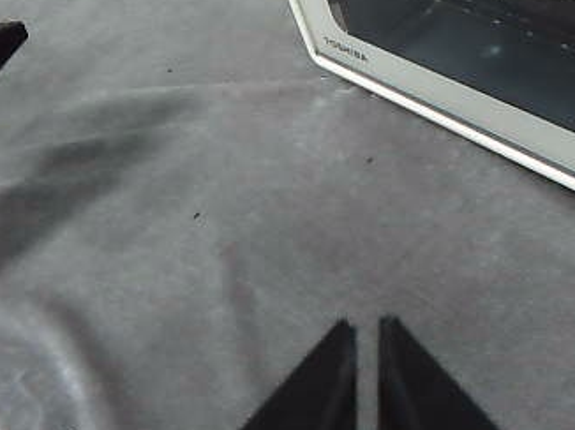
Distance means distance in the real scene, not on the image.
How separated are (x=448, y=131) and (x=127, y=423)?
0.26 metres

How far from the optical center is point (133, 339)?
48.4 centimetres

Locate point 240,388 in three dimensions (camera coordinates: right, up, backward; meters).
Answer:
(-0.024, -0.093, -0.440)

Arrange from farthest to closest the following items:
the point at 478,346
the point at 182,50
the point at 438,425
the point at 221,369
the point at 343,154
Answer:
the point at 182,50 → the point at 343,154 → the point at 221,369 → the point at 478,346 → the point at 438,425

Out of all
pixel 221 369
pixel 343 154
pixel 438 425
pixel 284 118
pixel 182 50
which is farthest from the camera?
pixel 182 50

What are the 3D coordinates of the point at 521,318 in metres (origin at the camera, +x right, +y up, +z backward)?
(0.122, -0.054, -0.413)

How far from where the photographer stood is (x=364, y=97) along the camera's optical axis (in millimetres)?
557

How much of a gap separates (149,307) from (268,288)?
0.247ft

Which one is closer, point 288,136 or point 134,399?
point 134,399

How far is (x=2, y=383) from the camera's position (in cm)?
49.3

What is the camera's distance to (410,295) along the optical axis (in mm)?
444

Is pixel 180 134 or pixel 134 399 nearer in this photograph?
pixel 134 399

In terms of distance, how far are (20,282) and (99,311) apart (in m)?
0.07

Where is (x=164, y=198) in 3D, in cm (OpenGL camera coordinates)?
(-8.3, 1.2, -55.3)

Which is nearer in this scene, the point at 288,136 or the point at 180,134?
the point at 288,136

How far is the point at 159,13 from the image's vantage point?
0.71 m

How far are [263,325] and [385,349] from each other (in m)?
0.35

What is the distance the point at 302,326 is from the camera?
452 millimetres

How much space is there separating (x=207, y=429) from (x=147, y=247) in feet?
0.47

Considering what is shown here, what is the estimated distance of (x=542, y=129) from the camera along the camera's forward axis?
415 millimetres

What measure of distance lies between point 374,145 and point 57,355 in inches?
9.18

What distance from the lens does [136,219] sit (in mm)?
549

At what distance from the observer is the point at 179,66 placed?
0.65 metres
